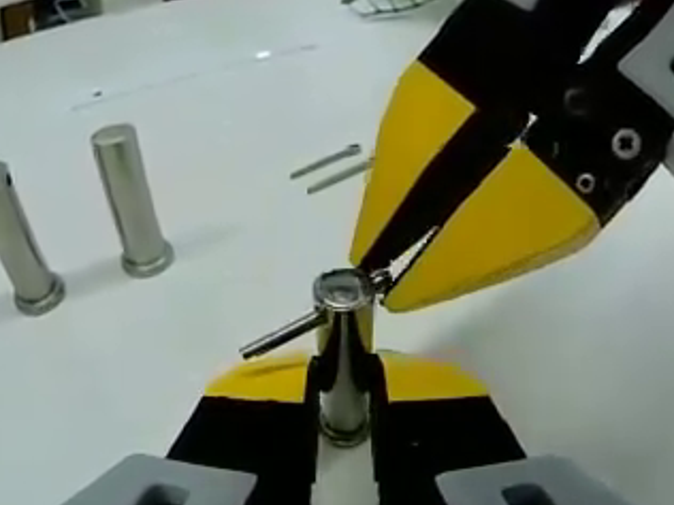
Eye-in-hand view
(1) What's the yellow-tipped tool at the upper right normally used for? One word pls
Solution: Gripping
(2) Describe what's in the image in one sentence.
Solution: Two yellow-tipped black grippers work on a metal pin, one holding it upright and the other at a thin cotter-like pin through its top, with more metal pins on a white surface behind.
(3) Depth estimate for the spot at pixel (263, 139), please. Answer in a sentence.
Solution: The spot at pixel (263, 139) sits about 29.4 cm away.
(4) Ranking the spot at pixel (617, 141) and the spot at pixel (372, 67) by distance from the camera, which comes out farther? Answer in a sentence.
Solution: The spot at pixel (372, 67) is the more distant one.
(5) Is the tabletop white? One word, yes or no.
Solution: Yes
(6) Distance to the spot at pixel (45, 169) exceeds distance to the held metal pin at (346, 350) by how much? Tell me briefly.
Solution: 15.5 cm behind.
